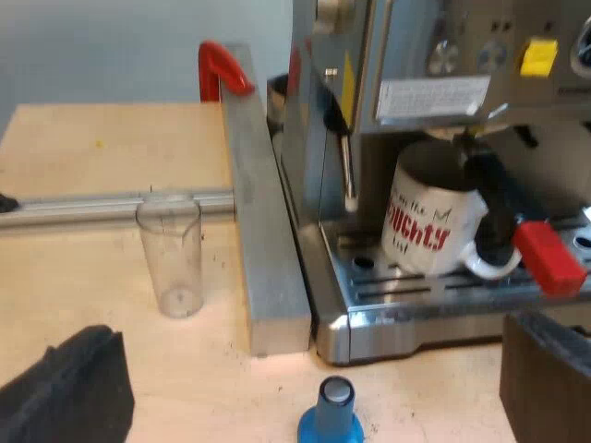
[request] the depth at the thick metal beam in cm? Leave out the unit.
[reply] 55.3
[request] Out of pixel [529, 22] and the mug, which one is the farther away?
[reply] mug
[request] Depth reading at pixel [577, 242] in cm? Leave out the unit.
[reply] 54.3
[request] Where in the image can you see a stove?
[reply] stove not found
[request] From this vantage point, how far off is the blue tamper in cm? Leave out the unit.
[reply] 38.5
